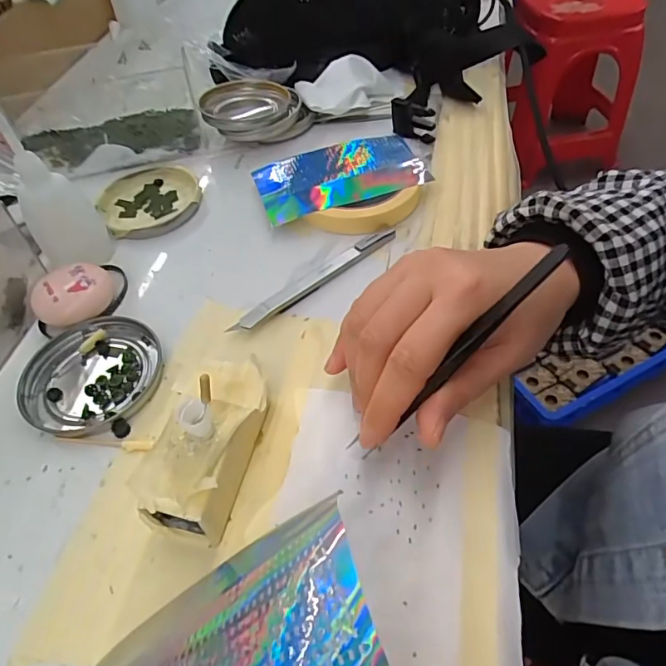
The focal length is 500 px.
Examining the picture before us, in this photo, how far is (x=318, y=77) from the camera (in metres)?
0.47

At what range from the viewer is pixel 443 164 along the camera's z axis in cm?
39.5

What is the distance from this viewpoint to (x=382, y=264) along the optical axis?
0.34 metres

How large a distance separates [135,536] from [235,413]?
0.245 feet

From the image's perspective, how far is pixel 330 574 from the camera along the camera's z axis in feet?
0.48

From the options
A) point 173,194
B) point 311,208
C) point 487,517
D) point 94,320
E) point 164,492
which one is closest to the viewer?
point 164,492

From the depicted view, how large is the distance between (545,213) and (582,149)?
1.55 metres

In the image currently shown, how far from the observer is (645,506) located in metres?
0.24

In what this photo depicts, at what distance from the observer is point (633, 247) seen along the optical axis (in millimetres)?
248

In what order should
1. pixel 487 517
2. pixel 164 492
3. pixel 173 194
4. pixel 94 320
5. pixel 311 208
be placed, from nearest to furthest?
pixel 164 492
pixel 487 517
pixel 94 320
pixel 311 208
pixel 173 194

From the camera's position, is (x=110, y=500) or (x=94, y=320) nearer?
(x=110, y=500)

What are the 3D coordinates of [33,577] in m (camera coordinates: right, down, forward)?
(-0.136, 0.111, 0.227)

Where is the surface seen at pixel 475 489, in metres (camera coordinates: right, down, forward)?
(0.068, 0.075, 0.238)

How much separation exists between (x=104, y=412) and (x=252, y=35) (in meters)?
0.51

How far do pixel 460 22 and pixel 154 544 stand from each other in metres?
0.56

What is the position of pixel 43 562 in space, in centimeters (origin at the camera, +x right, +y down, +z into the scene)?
(-13.4, 10.7, 23.1)

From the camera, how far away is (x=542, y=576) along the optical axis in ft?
1.21

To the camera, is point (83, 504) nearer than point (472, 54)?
Yes

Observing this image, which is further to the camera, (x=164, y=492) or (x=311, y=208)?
(x=311, y=208)

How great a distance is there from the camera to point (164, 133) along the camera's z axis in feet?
1.53

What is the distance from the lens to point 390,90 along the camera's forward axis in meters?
0.48

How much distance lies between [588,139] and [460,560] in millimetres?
1675
